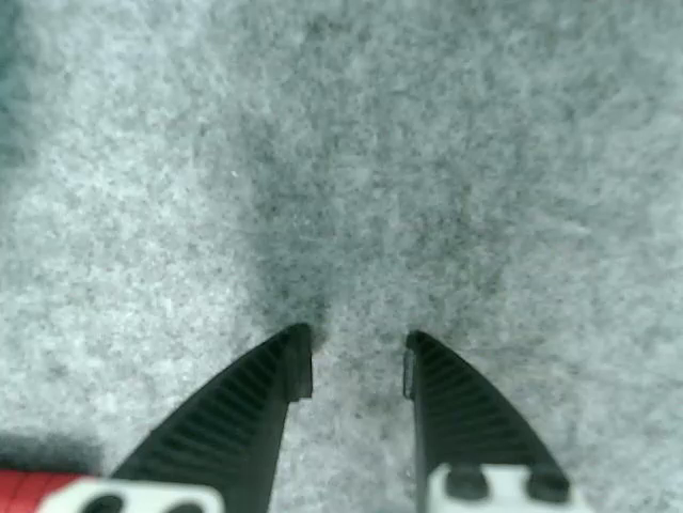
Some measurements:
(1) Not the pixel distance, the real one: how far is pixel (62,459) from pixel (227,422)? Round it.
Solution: 8 centimeters.
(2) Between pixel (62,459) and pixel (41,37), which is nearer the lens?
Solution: Pixel (41,37).
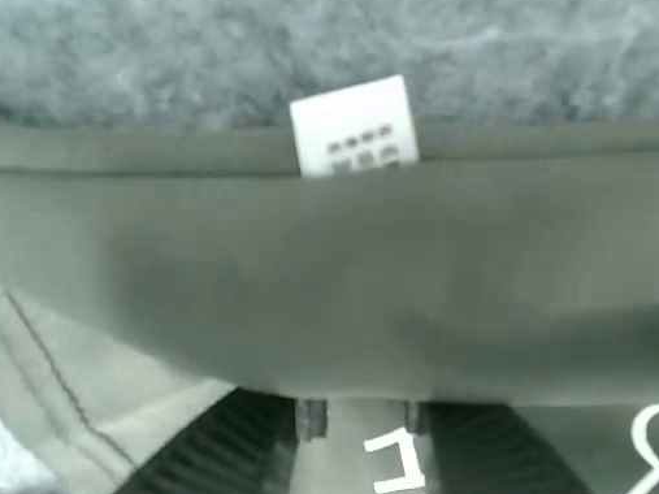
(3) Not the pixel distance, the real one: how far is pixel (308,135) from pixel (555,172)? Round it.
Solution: 4 centimeters.
